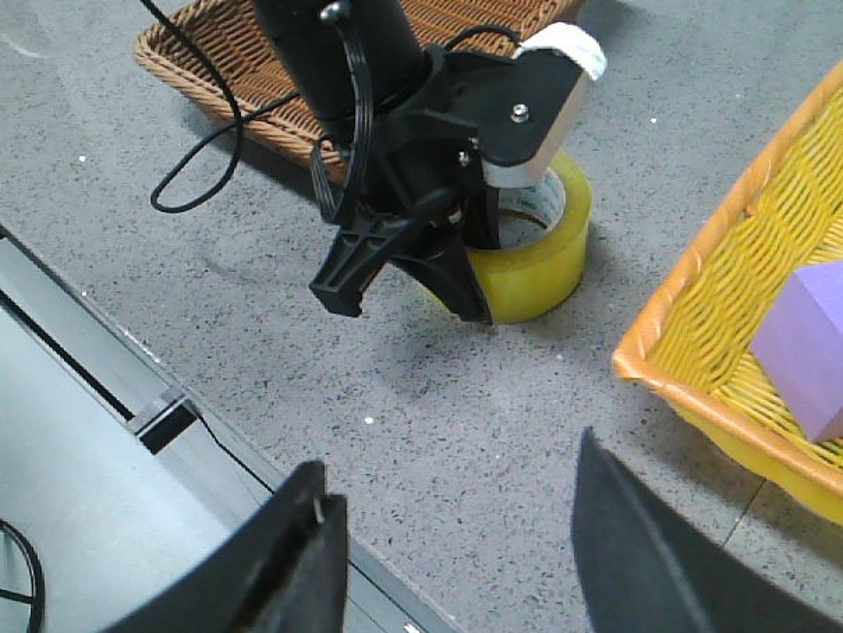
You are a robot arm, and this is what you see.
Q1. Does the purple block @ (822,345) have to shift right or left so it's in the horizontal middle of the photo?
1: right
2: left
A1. 2

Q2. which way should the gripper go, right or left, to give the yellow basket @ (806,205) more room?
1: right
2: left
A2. 2

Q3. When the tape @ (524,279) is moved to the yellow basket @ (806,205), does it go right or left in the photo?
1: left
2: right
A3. 2

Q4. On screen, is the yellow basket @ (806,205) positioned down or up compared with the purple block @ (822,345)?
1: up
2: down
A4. 1

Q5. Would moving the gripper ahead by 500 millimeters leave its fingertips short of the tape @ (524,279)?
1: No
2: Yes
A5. 1

